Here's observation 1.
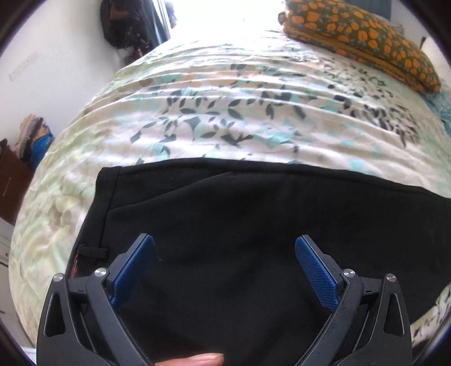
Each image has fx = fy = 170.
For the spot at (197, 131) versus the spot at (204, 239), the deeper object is the spot at (197, 131).
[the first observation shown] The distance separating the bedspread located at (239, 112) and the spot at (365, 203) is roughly 7.9 inches.
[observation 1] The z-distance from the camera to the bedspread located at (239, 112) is 9.1 inches.
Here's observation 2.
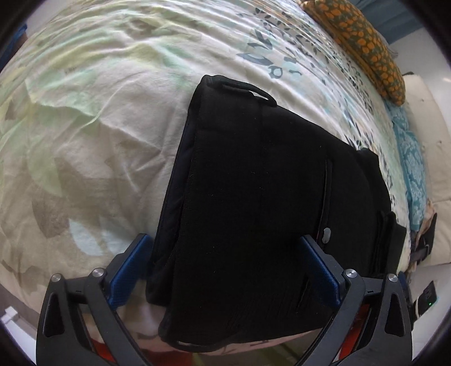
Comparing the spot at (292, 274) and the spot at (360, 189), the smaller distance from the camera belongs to the spot at (292, 274).
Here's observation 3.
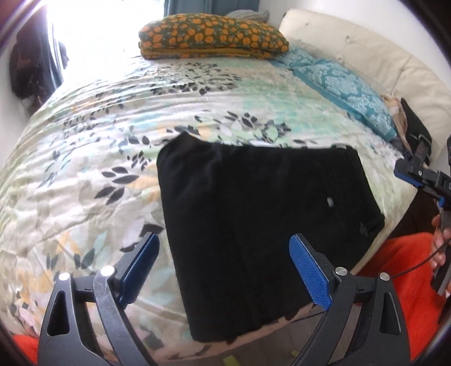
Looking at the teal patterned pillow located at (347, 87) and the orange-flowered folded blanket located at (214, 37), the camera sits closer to the teal patterned pillow.
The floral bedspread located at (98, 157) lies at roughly 11.0 inches from the camera.
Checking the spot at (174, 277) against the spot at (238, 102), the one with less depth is the spot at (174, 277).
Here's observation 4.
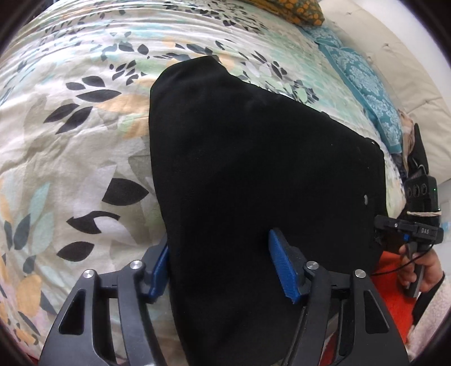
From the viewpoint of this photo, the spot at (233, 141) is 4.4 inches away.
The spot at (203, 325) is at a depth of 3.3 inches.
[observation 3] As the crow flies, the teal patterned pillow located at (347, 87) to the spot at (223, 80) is 24.2 inches.
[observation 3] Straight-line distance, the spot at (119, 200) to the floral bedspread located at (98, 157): 5.1 inches.
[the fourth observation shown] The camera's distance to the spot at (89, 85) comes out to 4.6 inches.
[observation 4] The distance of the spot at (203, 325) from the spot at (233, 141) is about 4.8 inches.
